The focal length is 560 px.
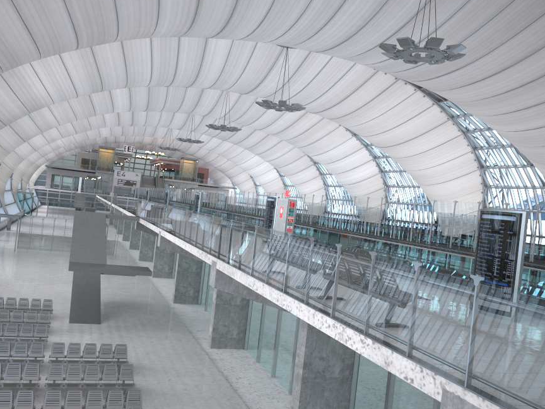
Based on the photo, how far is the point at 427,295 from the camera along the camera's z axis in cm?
594

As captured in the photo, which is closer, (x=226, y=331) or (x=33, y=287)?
(x=226, y=331)

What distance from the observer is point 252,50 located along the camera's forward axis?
45022 millimetres

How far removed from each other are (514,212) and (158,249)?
36640 millimetres

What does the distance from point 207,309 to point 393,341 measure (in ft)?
88.4

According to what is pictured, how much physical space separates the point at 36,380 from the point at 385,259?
602 inches

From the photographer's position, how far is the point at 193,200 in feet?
161

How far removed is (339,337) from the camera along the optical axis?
25.3 feet

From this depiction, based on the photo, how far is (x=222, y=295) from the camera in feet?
81.7

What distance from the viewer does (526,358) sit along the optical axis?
182 inches

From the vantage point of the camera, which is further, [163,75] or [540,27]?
[163,75]

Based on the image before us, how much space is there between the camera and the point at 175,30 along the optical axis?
31.8 metres

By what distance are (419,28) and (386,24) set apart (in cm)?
195

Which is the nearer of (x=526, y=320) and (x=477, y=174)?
(x=526, y=320)

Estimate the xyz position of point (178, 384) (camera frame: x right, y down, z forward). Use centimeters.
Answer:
(-326, 621, 1934)

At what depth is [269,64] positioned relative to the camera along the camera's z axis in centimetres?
4668

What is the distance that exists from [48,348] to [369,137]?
4230 cm

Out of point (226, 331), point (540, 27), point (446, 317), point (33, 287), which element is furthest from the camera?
point (33, 287)

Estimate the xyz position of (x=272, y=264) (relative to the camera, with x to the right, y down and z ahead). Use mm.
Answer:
(6, 1127, 10470)

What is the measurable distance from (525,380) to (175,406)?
14478 millimetres

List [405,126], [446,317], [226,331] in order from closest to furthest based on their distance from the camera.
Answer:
[446,317] < [226,331] < [405,126]

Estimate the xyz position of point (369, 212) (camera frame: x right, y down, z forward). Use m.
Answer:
(3.44, 0.28, 19.78)

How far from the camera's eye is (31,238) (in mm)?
49357
